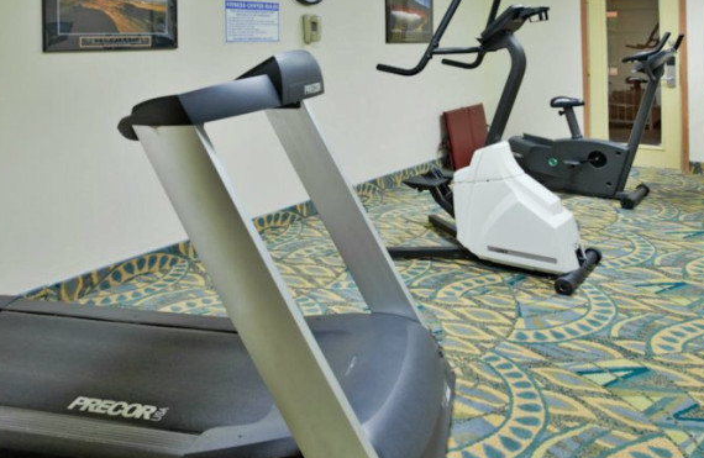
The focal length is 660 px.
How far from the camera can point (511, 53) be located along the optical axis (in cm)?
442

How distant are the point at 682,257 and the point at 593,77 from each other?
3.47 m

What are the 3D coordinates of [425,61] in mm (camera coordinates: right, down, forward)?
(487, -1112, 4309)

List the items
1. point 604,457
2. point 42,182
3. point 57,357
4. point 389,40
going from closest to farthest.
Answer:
point 604,457 → point 57,357 → point 42,182 → point 389,40

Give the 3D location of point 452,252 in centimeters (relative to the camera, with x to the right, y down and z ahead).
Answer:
(66, 15, 432)

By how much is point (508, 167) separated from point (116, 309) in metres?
2.26

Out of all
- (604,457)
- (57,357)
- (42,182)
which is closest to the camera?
(604,457)

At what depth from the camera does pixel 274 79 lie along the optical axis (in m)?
1.97

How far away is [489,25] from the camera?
4370mm

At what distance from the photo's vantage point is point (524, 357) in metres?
2.94

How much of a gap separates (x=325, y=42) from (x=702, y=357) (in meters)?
3.87

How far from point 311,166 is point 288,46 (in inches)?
116

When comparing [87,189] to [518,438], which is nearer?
[518,438]

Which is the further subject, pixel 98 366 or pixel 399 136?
pixel 399 136

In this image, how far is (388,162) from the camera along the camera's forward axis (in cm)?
650

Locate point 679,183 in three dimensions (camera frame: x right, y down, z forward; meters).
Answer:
(3.19, -0.44, 6.19)

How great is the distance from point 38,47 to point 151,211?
1.18 meters

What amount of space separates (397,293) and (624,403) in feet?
3.21

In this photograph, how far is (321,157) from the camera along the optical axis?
2.52 meters

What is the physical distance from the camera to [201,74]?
4.60 meters

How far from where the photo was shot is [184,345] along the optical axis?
2.67 metres

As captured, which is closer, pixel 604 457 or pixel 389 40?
pixel 604 457

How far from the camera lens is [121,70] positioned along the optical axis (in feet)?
13.4
